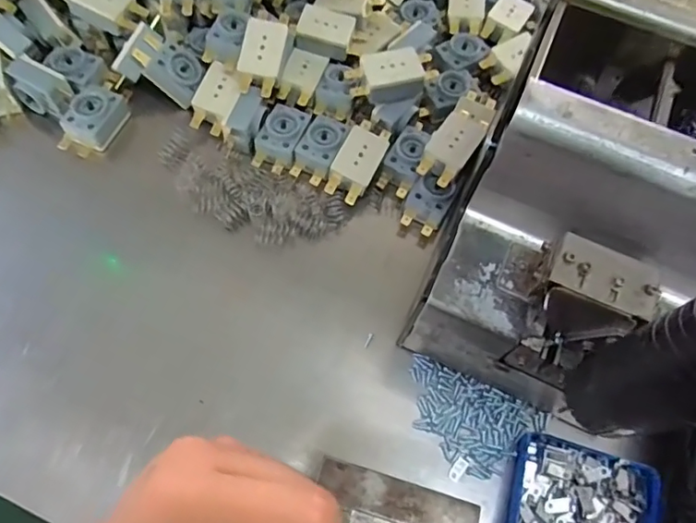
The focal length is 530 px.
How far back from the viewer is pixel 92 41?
384 mm

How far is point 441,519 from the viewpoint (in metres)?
0.248

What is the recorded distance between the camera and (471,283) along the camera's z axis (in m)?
0.242

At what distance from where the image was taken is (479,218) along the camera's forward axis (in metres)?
0.256

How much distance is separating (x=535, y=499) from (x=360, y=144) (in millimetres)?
228

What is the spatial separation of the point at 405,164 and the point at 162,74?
173mm

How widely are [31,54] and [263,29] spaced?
166mm

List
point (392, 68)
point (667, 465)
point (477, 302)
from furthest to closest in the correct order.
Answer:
point (392, 68), point (667, 465), point (477, 302)

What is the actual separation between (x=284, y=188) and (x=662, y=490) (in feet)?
0.894

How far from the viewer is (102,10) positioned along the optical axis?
355 millimetres

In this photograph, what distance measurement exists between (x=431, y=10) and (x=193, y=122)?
19.9cm

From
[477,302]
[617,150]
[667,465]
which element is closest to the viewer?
[617,150]

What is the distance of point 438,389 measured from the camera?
0.298 metres

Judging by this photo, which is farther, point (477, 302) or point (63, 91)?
point (63, 91)

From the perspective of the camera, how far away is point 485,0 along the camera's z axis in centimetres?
40.3

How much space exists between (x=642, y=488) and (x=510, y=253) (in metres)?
0.145

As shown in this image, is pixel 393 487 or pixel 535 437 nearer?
pixel 393 487

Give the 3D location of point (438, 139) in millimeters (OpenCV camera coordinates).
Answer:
(56, -75, 327)

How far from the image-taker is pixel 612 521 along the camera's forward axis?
10.58 inches

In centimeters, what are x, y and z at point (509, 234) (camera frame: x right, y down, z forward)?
(7.7, -1.3, 25.4)

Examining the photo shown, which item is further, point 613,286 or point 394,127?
point 394,127

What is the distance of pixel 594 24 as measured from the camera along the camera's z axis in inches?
11.19

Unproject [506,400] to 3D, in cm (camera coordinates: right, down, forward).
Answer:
(8.9, 7.8, 29.6)
